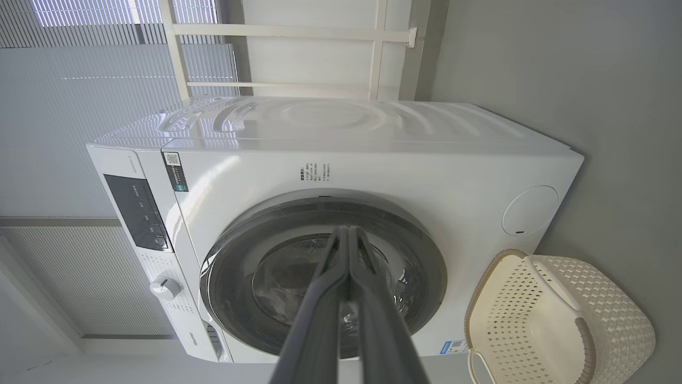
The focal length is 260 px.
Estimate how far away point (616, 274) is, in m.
0.364
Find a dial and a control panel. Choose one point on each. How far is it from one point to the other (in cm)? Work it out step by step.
Dial: at (164, 288), depth: about 50.0 cm
Control panel: at (138, 213), depth: about 43.0 cm
Difference across the image: about 15.2 cm
Depth difference = 50.0 - 43.0 = 7.0 cm
Distance = sqrt(difference across the image^2 + depth difference^2) = sqrt(15.2^2 + 7.0^2) = 16.7 cm
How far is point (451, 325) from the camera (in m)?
0.612
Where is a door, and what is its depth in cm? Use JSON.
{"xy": [234, 277], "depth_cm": 46.3}
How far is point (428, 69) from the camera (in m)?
0.869
